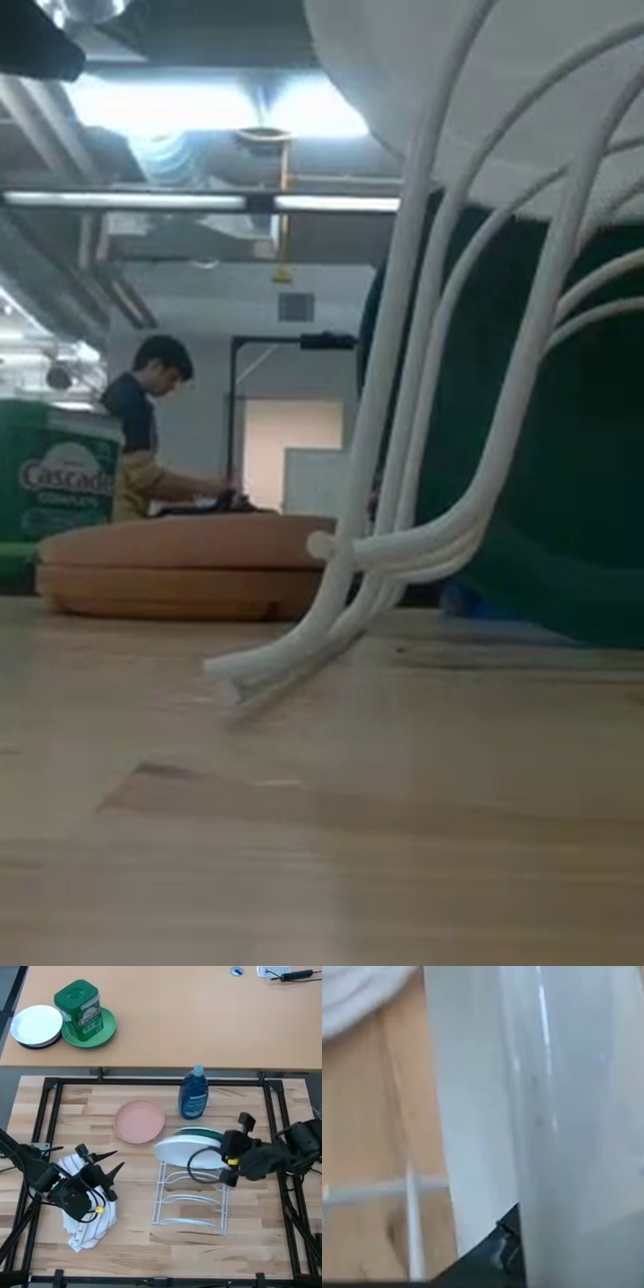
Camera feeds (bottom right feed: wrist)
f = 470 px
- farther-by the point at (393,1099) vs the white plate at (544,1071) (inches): 16.4
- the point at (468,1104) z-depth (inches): 7.4
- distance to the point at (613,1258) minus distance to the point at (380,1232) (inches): -13.8
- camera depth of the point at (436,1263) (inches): 15.9
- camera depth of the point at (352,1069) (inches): 19.3
